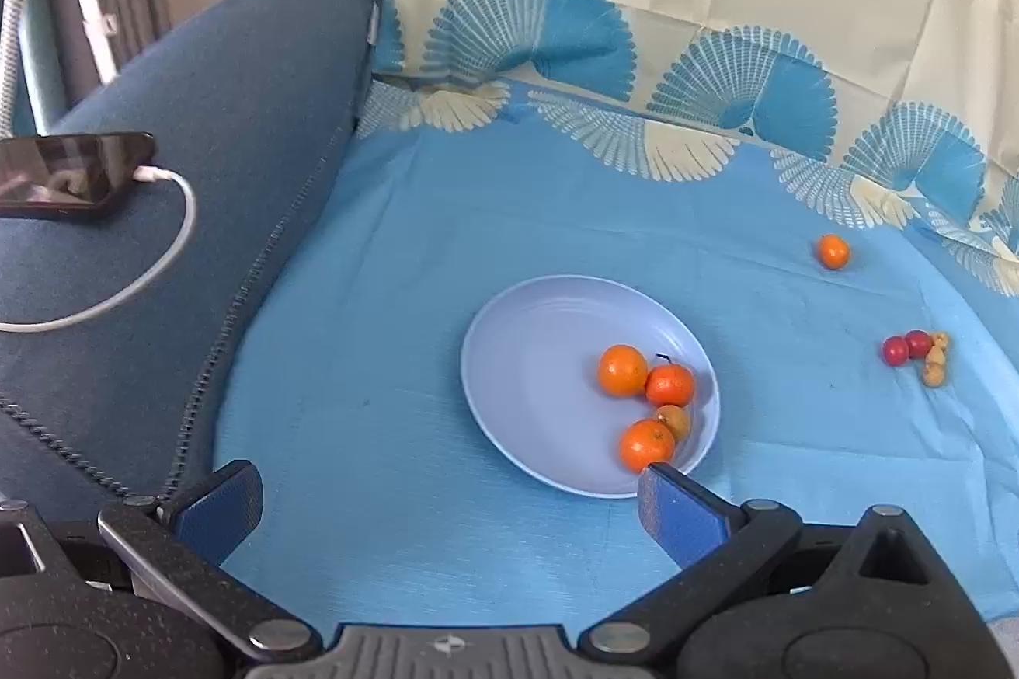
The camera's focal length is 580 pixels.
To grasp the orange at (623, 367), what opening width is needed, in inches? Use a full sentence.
Edge to edge, the orange at (623, 367) spans 1.4 in.
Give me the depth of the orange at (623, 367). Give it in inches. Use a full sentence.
The orange at (623, 367) is at a depth of 15.8 in.
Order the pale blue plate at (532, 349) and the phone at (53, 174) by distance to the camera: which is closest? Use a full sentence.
Out of the pale blue plate at (532, 349) and the phone at (53, 174), closest to the camera is the phone.
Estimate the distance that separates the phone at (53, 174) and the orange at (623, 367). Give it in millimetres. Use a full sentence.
The segment joining the phone at (53, 174) and the orange at (623, 367) has a length of 406 mm.
